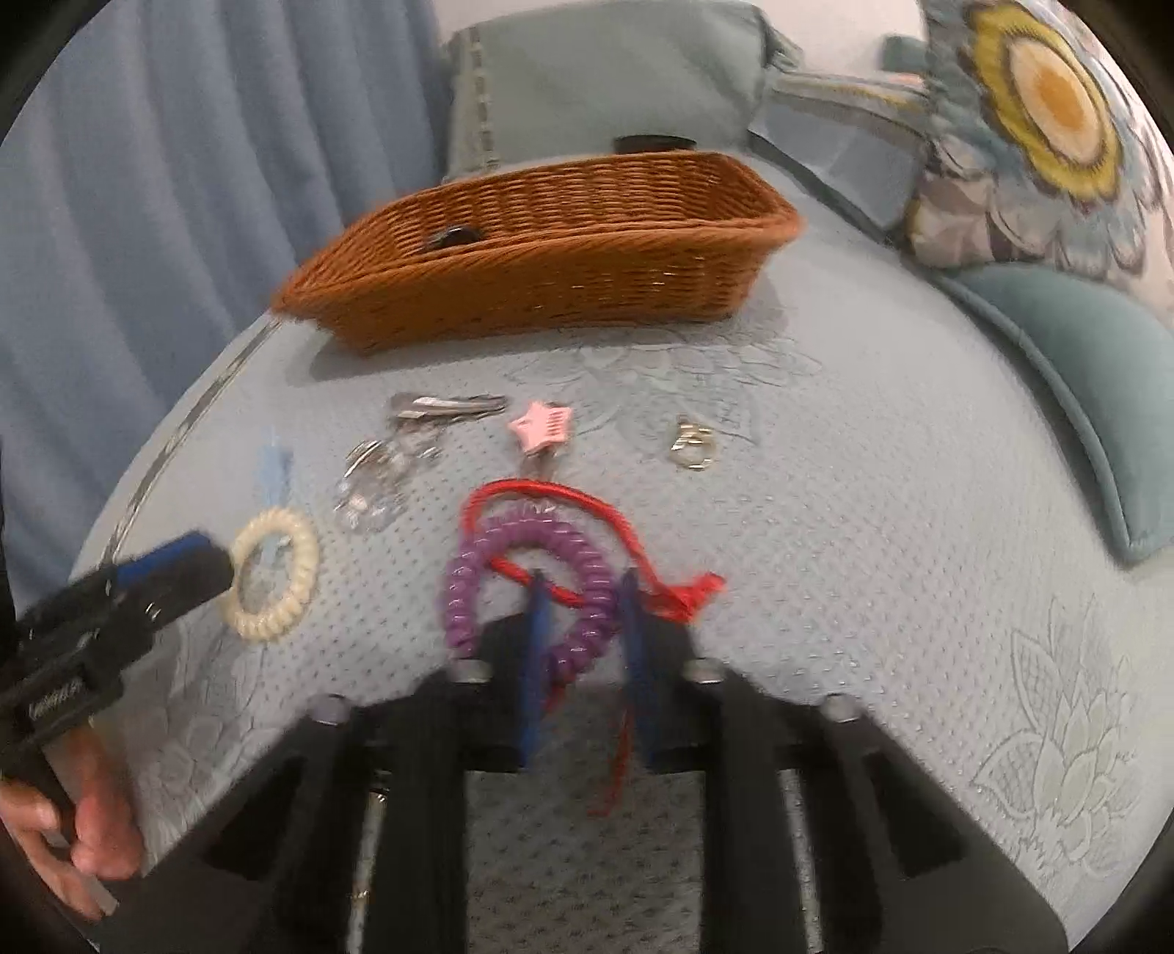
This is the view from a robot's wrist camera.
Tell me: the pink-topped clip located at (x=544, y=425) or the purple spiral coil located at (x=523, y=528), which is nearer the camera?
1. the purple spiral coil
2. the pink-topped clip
1
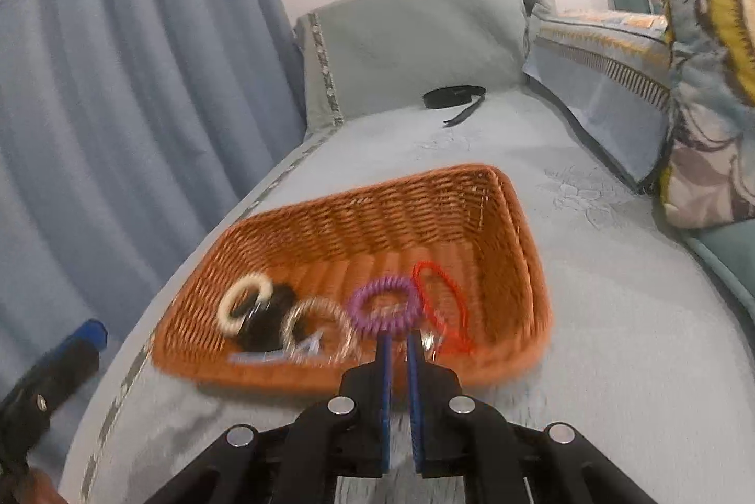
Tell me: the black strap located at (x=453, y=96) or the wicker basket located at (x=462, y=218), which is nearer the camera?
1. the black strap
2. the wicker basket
2
